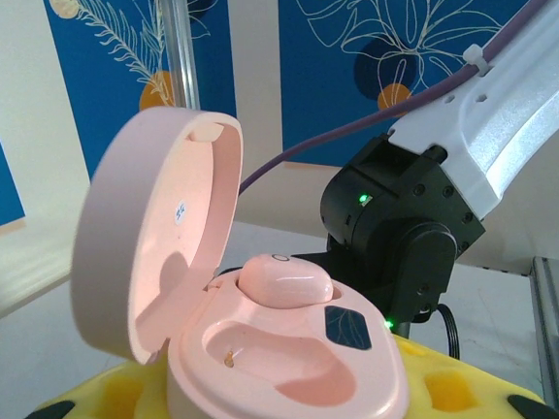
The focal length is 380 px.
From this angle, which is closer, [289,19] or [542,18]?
[542,18]

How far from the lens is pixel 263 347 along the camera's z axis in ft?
0.235

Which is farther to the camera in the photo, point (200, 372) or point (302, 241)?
point (302, 241)

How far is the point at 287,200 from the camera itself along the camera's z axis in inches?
34.03

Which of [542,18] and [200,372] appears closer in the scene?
[200,372]

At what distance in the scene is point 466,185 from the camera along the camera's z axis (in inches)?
7.55

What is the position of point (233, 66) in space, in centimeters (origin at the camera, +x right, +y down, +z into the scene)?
(-9.7, -30.1, 80.6)

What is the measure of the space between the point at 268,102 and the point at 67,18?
377mm

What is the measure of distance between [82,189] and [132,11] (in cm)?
35.3

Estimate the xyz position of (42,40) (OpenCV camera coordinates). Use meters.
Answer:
(-0.366, -0.261, 0.591)

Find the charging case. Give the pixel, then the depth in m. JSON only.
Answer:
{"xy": [294, 371], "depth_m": 0.067}

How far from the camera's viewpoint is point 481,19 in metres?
0.579

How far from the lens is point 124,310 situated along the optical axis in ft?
0.185

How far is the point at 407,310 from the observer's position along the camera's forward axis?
0.197 meters

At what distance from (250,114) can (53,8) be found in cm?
38.7

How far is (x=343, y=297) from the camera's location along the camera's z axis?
89 millimetres

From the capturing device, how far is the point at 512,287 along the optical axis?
0.581 meters

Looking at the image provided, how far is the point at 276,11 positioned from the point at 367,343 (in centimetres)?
76.3
